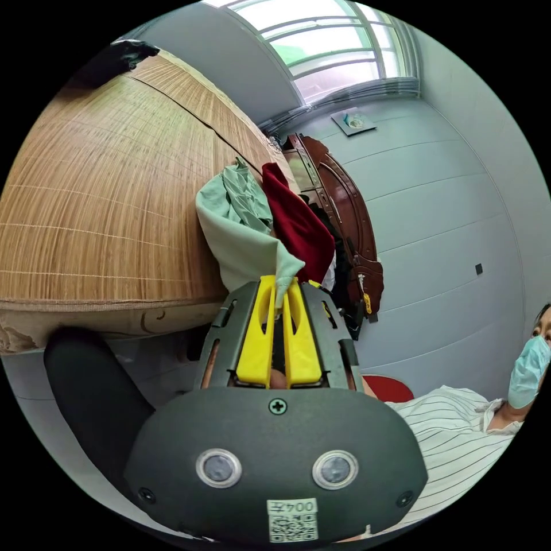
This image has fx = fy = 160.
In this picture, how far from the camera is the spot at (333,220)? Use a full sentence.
The spot at (333,220) has a depth from the camera of 59.5 in.
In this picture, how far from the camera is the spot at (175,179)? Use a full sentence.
The spot at (175,179) has a depth from the camera of 12.9 in.
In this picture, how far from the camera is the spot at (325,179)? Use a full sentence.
The spot at (325,179) has a depth from the camera of 67.5 in.
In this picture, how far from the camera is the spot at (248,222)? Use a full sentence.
The spot at (248,222) has a depth from the camera of 22.0 in.
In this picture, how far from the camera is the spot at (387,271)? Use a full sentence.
The spot at (387,271) has a depth from the camera of 59.7 in.
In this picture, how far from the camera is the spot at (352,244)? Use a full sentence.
The spot at (352,244) has a depth from the camera of 59.1 in.
